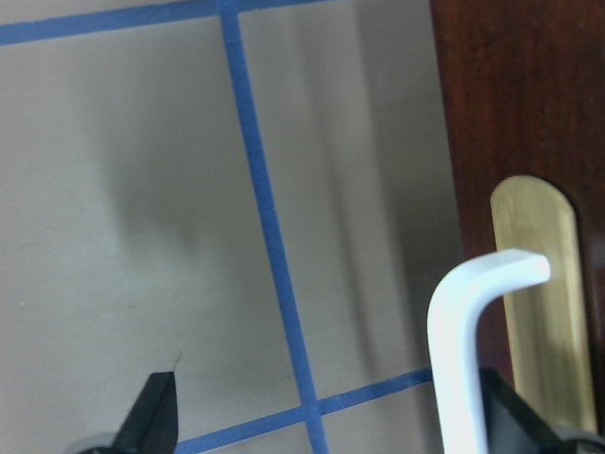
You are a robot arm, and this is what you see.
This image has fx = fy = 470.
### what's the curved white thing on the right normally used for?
it looks like a handle, so it's normally used for gripping and pulling or pushing something open.

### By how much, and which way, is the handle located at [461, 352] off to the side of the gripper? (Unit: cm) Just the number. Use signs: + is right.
+4.0

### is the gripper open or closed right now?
the gripper is open, with a wide gap between its two black fingers.

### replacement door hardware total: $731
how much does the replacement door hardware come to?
it comes to $731.

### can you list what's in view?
there's a pale tiled surface with blue lines, a dark brown wooden panel, a yellowish plate with a curved white handle, and black gripper fingertips at the bottom edge.

